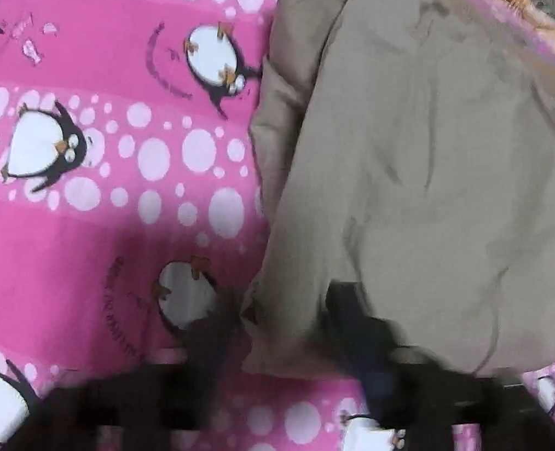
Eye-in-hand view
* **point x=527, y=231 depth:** 15.8 cm
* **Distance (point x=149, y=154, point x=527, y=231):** 21.4 cm
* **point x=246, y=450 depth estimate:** 13.9 cm
